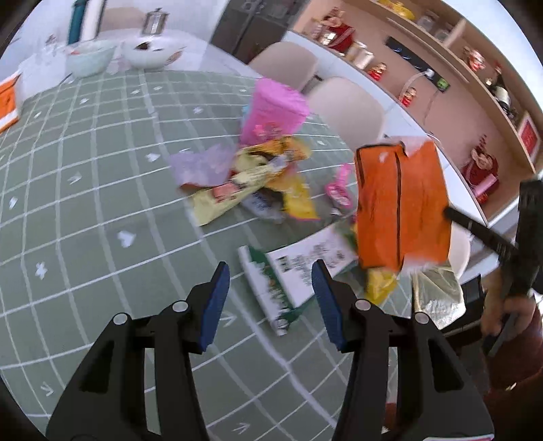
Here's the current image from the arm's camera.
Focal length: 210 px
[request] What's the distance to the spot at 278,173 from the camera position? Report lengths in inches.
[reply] Roughly 8.9 in.
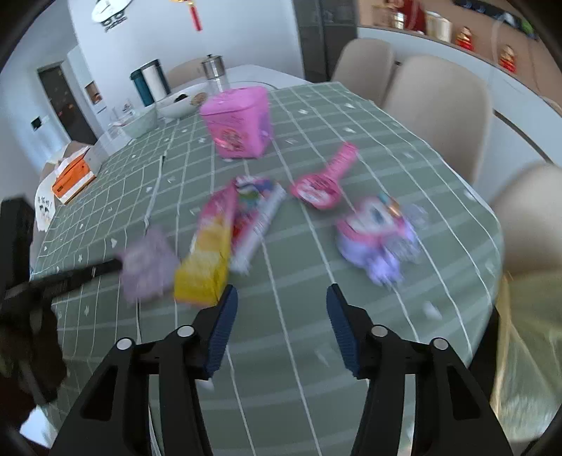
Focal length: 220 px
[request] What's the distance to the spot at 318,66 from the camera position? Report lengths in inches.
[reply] Roughly 54.7 in.
